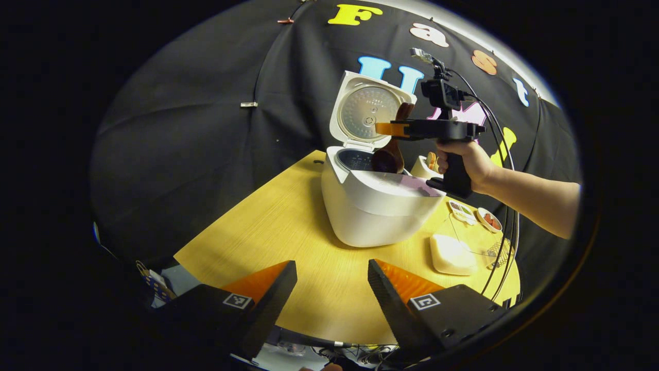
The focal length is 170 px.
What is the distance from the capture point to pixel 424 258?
34.1cm

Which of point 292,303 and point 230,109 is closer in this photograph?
point 292,303

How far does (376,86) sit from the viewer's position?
352 millimetres

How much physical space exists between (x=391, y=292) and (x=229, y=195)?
0.92m

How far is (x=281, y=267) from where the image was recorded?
0.13m

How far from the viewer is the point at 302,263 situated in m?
0.28

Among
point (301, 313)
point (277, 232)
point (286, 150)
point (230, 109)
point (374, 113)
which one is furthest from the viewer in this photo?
point (286, 150)

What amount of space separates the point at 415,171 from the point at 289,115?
2.185 ft

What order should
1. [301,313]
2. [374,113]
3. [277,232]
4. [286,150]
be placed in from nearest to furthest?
[301,313] < [277,232] < [374,113] < [286,150]

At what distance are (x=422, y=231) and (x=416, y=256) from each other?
0.12 m

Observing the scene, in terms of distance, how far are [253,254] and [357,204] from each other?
219 millimetres

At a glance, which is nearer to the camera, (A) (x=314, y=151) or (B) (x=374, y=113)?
(B) (x=374, y=113)

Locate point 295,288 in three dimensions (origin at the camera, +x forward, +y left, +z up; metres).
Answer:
(0.230, 0.060, -0.191)

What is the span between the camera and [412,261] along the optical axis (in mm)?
331

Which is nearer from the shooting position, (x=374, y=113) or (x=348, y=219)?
(x=348, y=219)

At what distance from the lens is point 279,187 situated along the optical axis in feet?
1.58

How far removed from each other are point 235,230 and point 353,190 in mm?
262

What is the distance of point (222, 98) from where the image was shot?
19.56 inches

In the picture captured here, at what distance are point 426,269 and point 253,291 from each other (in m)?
0.39

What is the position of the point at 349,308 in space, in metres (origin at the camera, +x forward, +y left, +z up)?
(0.212, -0.031, -0.230)

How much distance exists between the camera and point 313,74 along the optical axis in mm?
612

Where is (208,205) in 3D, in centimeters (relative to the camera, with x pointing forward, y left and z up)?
(65.9, 61.4, -8.8)

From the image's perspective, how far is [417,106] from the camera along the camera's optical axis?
2.028 ft
